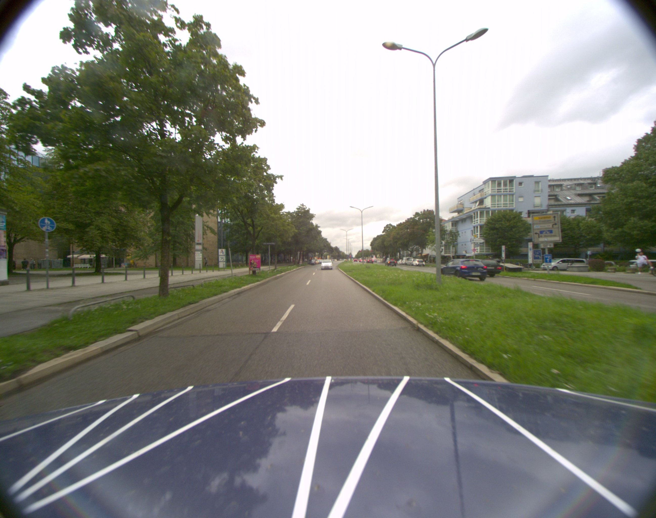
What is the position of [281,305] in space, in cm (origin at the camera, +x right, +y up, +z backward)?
(-180, -164, -872)

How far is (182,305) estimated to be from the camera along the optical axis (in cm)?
745

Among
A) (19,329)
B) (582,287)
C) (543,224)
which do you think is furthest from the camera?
(543,224)

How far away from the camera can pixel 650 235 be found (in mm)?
23986

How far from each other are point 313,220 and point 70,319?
47068 mm

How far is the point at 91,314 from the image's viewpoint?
592 cm

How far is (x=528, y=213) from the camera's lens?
43.0 meters

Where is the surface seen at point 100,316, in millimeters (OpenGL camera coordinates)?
(-6013, -1434, -6066)

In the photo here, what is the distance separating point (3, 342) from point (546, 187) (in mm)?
61954

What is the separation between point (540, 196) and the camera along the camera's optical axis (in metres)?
42.7

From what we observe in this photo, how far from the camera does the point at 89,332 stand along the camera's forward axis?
5182 mm

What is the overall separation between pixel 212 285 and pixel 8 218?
13.5 metres

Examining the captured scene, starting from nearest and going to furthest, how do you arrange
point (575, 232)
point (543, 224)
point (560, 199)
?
1. point (543, 224)
2. point (575, 232)
3. point (560, 199)

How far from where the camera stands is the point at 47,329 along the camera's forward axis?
5.14 meters

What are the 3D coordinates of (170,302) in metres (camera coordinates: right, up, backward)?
(-5.23, -1.35, -7.60)

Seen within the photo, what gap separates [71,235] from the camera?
19.7 m

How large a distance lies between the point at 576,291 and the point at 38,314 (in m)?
20.8

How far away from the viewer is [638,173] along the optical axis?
24.5 meters

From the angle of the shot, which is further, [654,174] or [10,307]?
[654,174]

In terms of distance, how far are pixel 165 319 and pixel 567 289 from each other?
17.7 meters

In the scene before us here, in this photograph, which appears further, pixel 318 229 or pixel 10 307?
pixel 318 229

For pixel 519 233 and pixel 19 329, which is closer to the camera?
pixel 19 329

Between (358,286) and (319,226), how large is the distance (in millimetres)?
39755
